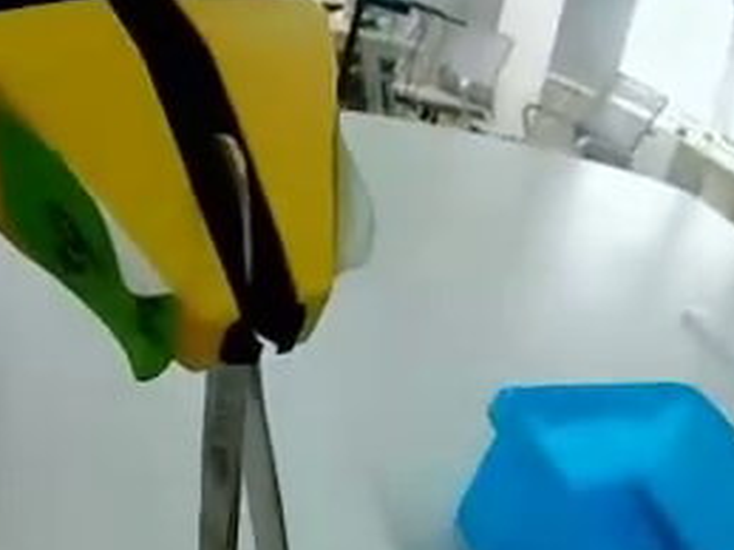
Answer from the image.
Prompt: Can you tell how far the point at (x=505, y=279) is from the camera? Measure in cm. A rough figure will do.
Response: About 40 centimeters.

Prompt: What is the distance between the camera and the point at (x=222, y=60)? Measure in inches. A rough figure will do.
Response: It's 3 inches away.

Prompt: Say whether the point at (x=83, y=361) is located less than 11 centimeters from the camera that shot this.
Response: no

